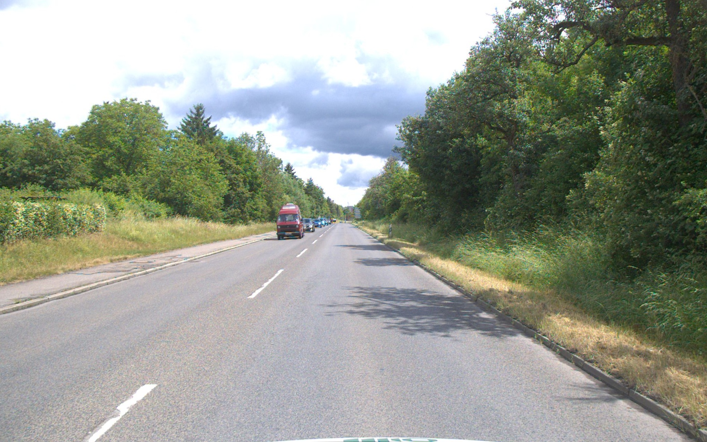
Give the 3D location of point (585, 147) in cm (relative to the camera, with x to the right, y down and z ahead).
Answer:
(722, -218, 1846)

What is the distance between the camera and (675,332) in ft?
26.2

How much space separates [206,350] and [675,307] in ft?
18.5

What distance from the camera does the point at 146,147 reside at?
66.7 m

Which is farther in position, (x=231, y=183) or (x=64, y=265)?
(x=231, y=183)

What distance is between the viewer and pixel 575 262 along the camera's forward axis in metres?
12.8

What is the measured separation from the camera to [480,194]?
2902 cm

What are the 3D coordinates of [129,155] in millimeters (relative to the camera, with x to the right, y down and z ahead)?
(-25160, -7032, 67192)

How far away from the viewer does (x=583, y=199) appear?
719 inches

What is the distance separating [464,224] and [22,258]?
21.1 meters

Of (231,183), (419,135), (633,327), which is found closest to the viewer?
(633,327)

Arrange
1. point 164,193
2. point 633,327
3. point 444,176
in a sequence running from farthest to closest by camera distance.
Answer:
1. point 164,193
2. point 444,176
3. point 633,327

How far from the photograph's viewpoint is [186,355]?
6570 mm

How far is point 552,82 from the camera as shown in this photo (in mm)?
22524

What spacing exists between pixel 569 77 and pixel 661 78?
12224 mm

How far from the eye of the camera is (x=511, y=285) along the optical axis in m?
12.7

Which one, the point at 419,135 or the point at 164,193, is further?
the point at 164,193

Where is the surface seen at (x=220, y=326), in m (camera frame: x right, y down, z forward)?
(-1.84, 1.39, 8.24)

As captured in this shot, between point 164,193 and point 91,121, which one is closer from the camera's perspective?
point 164,193

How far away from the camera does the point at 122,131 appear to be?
66.4m

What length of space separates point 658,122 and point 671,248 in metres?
2.23

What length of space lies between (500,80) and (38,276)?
52.2 feet

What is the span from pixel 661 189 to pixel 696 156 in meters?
0.90
